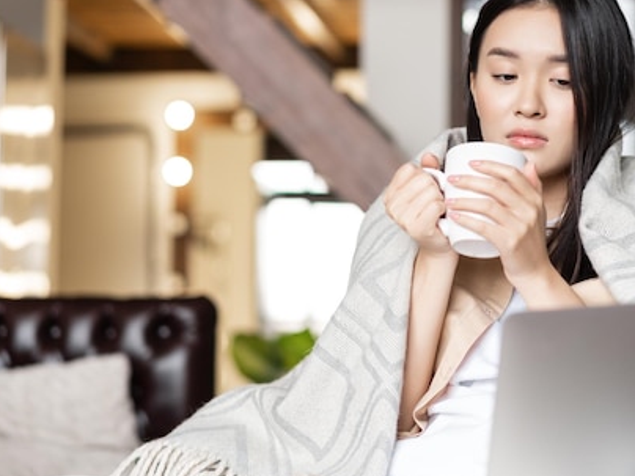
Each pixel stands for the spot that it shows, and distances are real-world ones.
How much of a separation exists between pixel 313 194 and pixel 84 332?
21.6 ft

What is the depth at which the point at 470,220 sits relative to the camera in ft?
4.30

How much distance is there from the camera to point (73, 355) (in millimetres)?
3090

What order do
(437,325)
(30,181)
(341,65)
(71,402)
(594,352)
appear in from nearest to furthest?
(594,352), (437,325), (71,402), (30,181), (341,65)

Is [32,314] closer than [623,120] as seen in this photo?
No

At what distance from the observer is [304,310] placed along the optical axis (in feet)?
31.2

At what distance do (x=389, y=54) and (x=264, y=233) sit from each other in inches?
193

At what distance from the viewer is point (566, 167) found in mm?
1589

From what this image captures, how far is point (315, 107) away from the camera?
339 cm

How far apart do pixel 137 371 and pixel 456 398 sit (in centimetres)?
167

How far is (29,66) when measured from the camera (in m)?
6.40

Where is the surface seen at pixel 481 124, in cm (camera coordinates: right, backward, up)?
(19, -162, 13)

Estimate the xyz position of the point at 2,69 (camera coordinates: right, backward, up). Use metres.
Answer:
(-1.33, -5.96, 0.71)

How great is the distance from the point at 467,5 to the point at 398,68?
0.32m

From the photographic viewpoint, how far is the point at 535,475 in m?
1.10

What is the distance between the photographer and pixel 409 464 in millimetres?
1449

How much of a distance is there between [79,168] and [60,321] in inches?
254

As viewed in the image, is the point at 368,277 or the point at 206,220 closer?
the point at 368,277

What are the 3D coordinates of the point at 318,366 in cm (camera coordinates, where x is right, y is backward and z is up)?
(0, -156, -14)

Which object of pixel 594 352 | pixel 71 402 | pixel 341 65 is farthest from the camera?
pixel 341 65

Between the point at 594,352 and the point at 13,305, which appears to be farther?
the point at 13,305

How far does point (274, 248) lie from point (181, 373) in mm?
6475

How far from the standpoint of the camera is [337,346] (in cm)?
155
